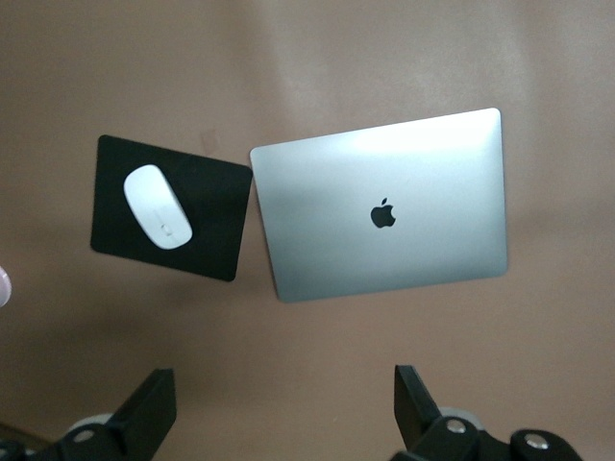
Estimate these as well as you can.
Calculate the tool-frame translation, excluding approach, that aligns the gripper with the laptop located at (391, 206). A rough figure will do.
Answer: Right: 11 centimetres; up: 7 centimetres.
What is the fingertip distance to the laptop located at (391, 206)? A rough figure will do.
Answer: 34 centimetres.
